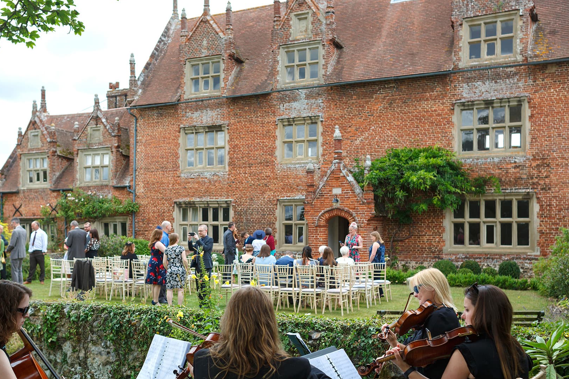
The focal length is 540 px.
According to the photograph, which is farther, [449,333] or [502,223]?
[502,223]

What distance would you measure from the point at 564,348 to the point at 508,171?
1307 cm

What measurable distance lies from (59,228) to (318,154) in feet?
38.1

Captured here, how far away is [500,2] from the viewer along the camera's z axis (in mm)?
16839

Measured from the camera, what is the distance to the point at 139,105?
20949mm

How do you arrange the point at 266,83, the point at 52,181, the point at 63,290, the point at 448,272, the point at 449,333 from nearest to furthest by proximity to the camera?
the point at 449,333
the point at 63,290
the point at 448,272
the point at 266,83
the point at 52,181

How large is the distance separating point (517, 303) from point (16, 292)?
11178 mm

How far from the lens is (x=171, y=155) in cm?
2063

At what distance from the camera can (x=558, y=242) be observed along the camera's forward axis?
47.3 ft

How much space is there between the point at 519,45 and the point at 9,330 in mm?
16615

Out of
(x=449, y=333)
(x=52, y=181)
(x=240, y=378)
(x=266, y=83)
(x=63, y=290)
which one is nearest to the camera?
(x=240, y=378)

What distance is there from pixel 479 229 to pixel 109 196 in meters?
13.9

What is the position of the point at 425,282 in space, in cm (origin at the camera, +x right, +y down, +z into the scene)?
(111, 74, 437)

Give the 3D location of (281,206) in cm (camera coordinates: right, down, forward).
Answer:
(-13, 61, 1900)

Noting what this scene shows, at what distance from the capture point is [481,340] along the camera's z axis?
3264mm

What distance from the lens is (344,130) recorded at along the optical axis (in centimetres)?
1829

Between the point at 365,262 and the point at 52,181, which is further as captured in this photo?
the point at 52,181

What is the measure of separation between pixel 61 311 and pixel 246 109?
13649 mm

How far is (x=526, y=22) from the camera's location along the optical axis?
16518 mm

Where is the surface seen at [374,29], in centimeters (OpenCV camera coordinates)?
(310, -560, 1950)

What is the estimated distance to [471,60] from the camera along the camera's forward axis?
56.0 feet

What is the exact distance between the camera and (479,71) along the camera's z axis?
55.4 feet

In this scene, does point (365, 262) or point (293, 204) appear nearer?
point (365, 262)
